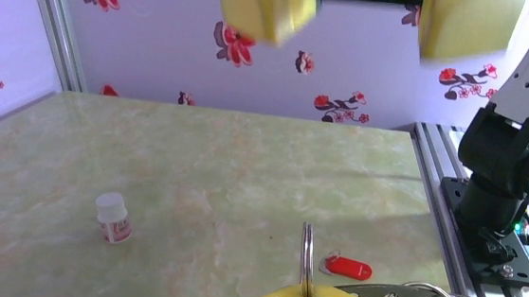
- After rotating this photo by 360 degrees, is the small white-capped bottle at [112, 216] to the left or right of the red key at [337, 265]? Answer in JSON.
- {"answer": "left"}
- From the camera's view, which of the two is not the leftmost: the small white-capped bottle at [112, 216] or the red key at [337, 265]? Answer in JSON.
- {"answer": "the red key"}
